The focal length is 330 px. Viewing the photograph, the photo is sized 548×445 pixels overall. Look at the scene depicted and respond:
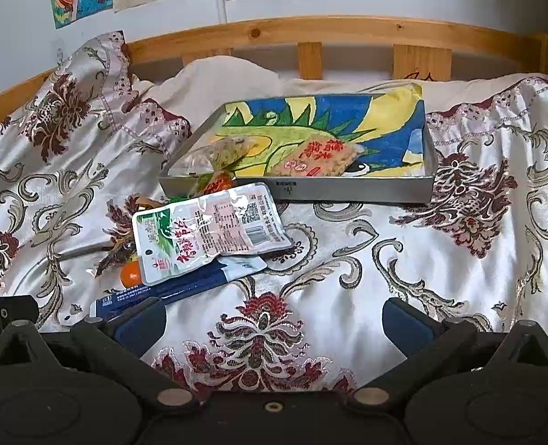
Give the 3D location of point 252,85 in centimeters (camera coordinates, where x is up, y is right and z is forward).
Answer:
(25.7, -4.0, 59.5)

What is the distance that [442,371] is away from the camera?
0.065 m

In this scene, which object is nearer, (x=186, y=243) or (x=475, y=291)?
(x=475, y=291)

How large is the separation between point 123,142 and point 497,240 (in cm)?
53.9

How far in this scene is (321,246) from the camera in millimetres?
338

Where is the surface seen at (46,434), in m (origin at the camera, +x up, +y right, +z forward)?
(-0.035, -0.038, 0.038)

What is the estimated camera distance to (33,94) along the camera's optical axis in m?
0.544

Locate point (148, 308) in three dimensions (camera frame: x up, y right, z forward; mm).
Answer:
(-32, -46, 115)

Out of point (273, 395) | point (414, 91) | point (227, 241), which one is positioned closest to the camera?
point (273, 395)

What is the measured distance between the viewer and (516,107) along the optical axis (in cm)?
39.3

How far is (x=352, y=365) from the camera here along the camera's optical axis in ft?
0.727

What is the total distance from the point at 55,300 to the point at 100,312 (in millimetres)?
64

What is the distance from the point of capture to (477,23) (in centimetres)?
51.1

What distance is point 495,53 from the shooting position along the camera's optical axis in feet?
1.603

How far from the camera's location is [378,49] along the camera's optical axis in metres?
0.577

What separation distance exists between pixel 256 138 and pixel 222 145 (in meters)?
0.108

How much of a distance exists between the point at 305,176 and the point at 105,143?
356 mm

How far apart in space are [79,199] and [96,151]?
173mm

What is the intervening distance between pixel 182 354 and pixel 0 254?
30.0cm

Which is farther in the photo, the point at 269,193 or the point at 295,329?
the point at 269,193

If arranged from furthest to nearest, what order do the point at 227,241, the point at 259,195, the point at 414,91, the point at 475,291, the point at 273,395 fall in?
the point at 414,91, the point at 259,195, the point at 227,241, the point at 475,291, the point at 273,395

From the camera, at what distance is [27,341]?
0.216ft
